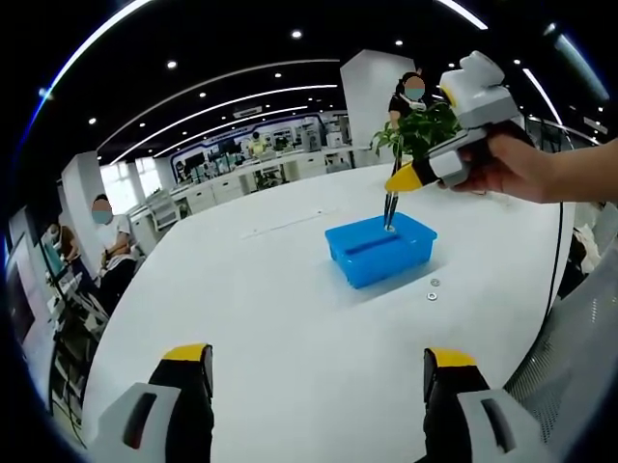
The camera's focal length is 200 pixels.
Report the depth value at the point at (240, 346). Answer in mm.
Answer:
Roughly 242 mm from the viewpoint.
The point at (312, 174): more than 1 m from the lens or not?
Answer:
Yes.
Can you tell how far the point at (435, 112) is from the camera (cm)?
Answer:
Around 51.7 cm.
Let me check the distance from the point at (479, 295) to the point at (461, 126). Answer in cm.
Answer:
Around 61.8 cm.
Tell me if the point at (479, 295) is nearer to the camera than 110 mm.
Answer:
No.
